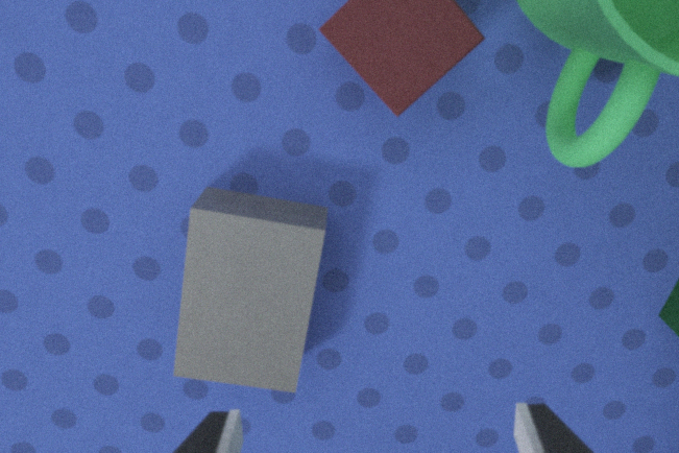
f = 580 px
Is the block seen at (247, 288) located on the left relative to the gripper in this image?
Yes.
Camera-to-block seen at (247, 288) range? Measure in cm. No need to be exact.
23
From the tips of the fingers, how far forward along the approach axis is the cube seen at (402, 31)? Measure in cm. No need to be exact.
8
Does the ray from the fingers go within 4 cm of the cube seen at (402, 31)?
No.
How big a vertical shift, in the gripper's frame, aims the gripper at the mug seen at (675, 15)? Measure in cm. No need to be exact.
8 up
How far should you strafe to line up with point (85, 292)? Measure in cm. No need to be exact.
13 to the left
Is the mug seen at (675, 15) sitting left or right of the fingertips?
right
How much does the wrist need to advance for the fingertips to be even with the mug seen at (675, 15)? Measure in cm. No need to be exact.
12
